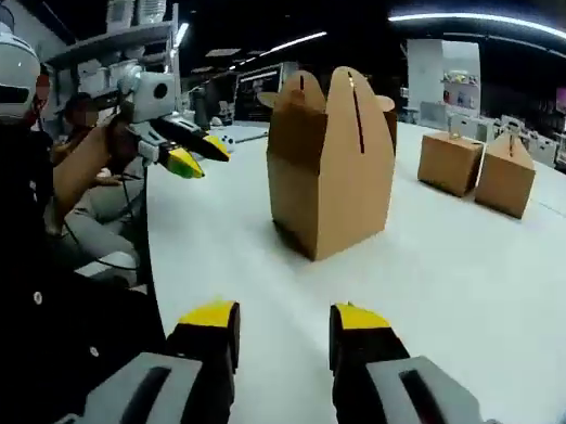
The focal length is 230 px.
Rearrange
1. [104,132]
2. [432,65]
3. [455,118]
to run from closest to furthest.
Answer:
1. [104,132]
2. [455,118]
3. [432,65]

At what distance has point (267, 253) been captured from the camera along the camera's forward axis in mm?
226

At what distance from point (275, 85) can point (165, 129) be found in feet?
1.881

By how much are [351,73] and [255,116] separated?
770 mm

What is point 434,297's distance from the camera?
149 mm

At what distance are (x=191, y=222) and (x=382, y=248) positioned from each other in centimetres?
23.3

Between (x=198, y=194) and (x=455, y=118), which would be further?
(x=455, y=118)

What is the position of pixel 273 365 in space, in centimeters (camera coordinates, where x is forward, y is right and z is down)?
(12.2, -0.6, 9.9)

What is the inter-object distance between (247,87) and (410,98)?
4.726 meters

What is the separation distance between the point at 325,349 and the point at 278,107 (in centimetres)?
20.9

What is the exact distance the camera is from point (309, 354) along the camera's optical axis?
0.421 feet

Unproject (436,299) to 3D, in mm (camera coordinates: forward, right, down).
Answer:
(147, 125, 74)

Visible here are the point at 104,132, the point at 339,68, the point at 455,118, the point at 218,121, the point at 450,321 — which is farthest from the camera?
the point at 455,118

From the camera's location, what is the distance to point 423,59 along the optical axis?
337.7 cm

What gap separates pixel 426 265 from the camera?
0.602 feet

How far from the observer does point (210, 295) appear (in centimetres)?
17.8

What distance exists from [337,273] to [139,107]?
12.40 inches

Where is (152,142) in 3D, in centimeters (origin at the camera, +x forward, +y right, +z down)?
(24.2, -16.3, -8.4)

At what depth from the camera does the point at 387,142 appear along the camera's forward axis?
194 mm

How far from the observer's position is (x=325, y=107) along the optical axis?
6.18 inches

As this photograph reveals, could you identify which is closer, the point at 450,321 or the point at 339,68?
the point at 450,321

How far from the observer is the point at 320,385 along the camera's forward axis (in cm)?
10.7
